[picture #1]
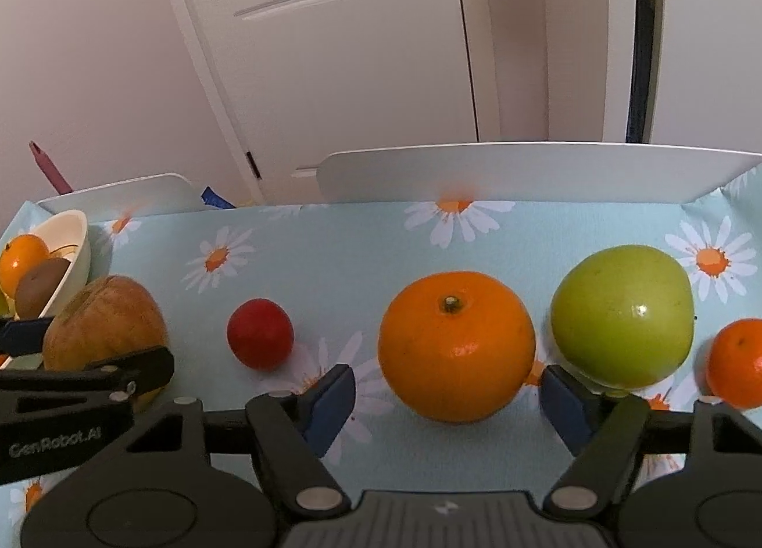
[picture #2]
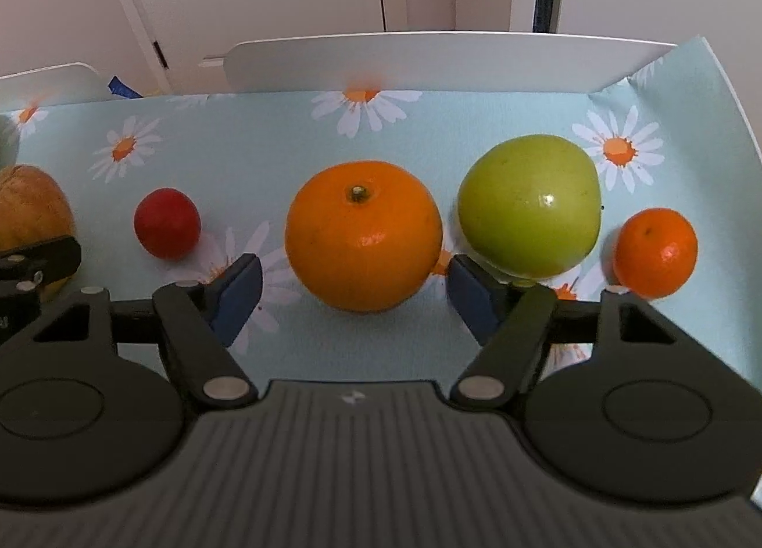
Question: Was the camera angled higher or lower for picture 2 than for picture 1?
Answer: lower

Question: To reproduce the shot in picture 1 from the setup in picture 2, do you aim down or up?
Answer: up

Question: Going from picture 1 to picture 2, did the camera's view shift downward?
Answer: yes

